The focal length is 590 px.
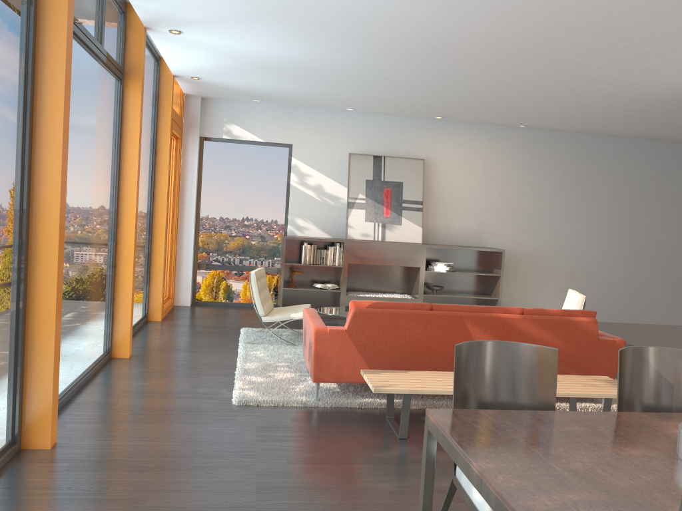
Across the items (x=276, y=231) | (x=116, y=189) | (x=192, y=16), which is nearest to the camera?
(x=192, y=16)

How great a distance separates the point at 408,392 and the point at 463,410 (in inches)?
60.8

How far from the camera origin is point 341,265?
8786mm

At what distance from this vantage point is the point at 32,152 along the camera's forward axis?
3.38 metres

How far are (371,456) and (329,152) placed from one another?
6223mm

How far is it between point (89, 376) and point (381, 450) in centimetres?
261

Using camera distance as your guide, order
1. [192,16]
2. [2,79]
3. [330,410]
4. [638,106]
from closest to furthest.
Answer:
[2,79] → [330,410] → [192,16] → [638,106]

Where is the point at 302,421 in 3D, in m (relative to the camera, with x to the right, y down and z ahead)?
(-0.28, 1.23, 4.25)

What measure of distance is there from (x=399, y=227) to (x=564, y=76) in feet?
11.5

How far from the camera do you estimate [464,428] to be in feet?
7.38

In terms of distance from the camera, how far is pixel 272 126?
29.8 feet

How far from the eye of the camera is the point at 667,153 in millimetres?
10069

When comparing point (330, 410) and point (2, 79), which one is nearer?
point (2, 79)

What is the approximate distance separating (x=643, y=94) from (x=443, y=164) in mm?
3262

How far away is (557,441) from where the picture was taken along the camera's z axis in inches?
85.4

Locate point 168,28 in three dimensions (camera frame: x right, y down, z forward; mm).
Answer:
(-1611, -2080, 5527)

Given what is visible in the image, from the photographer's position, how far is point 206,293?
9.17 metres

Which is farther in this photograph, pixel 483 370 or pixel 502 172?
pixel 502 172

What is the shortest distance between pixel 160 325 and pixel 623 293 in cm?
761

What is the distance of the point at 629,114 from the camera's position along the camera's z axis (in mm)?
8077

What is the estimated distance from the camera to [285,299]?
9.12m

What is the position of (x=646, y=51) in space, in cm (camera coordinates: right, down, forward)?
(274, -178, 529)
